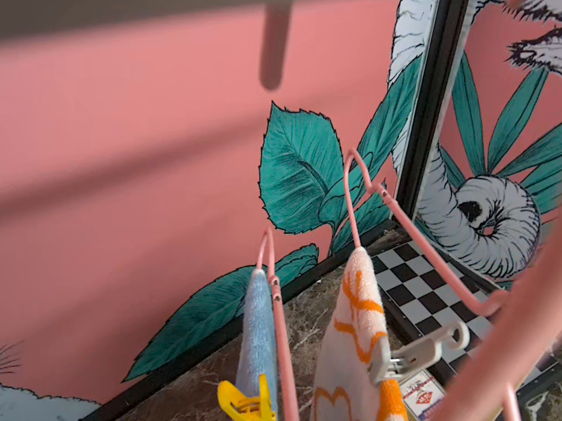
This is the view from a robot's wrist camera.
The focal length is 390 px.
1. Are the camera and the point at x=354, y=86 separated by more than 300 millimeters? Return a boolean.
true
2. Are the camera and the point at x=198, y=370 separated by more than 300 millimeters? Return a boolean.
true
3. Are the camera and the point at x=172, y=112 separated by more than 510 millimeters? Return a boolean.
false
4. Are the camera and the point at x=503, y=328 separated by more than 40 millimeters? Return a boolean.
true
